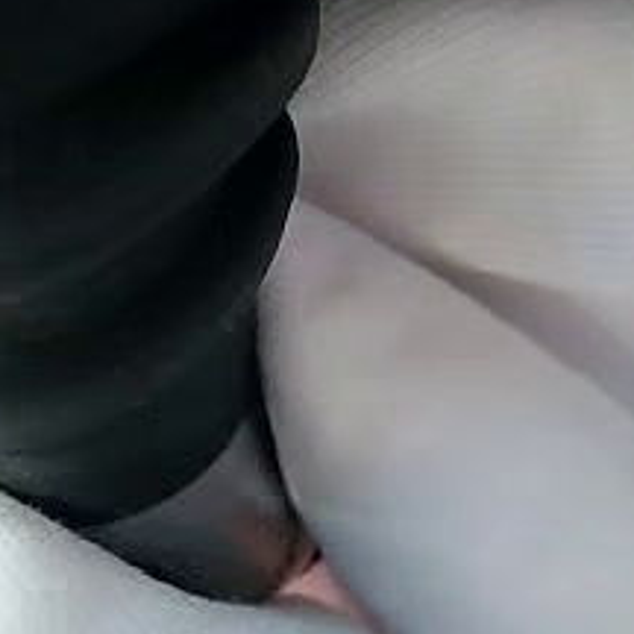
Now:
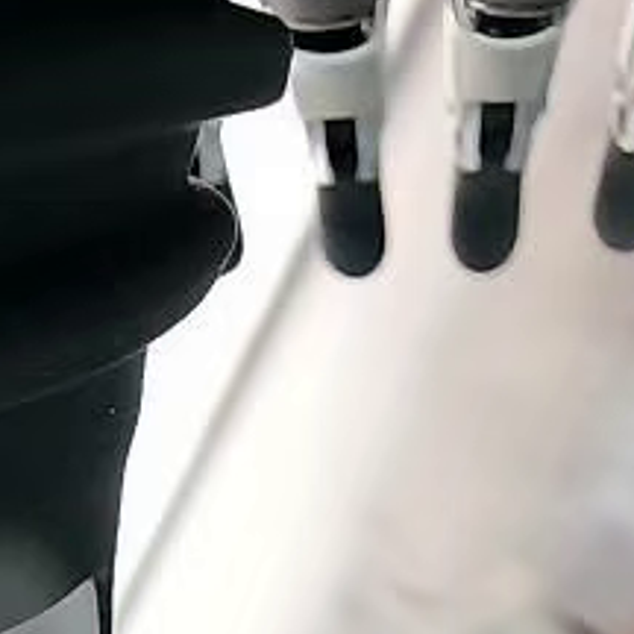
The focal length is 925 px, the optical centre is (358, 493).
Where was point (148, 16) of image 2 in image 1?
on the gripper
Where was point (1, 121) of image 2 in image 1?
on the gripper
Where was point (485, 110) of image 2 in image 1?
moved
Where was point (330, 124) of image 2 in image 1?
moved
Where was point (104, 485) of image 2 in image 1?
on the gripper
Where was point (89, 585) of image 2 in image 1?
on the gripper
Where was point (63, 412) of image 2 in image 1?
on the gripper
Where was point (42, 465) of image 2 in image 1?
on the gripper
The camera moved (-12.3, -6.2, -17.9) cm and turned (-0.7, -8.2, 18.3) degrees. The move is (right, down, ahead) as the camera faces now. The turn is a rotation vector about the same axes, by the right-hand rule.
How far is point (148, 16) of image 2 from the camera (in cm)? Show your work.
In image 1: it moves with the camera, so can't triangulate
Depth by eye ≈ 5.5 cm
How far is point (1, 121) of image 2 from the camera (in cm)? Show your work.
In image 1: it moves with the camera, so can't triangulate
Depth by eye ≈ 5.0 cm
